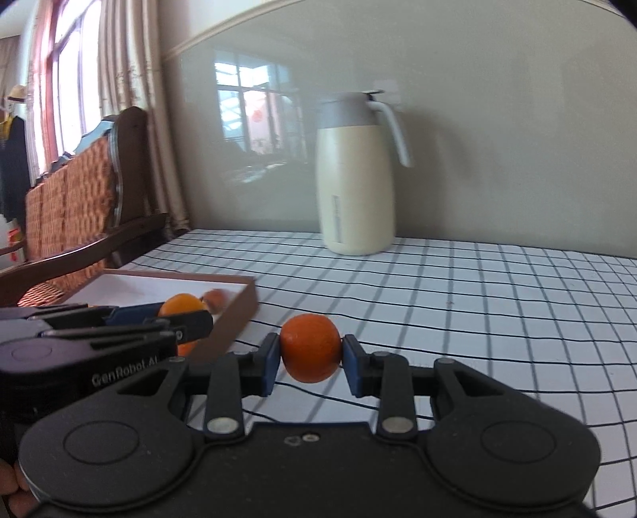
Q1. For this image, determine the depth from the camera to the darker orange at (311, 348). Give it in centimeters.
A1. 12.7 cm

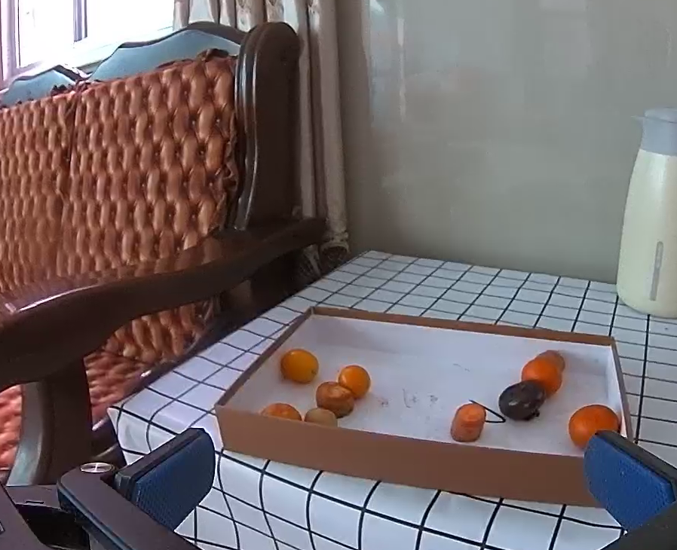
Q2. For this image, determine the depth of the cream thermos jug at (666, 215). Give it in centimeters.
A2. 62.2 cm

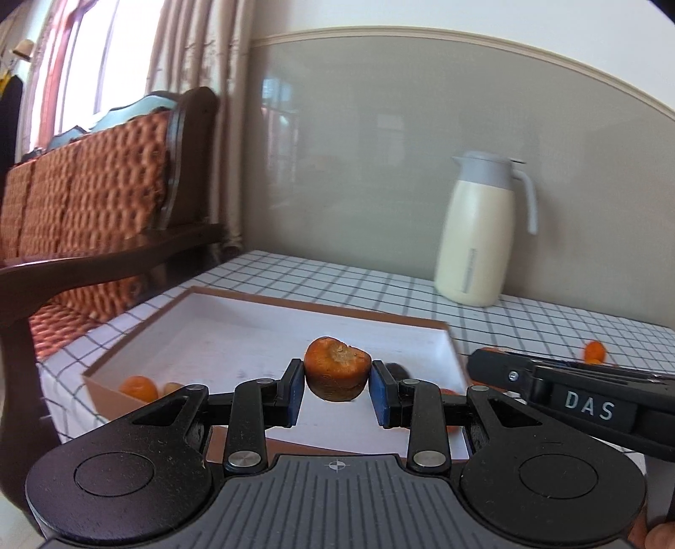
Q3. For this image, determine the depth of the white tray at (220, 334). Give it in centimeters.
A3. 37.1 cm

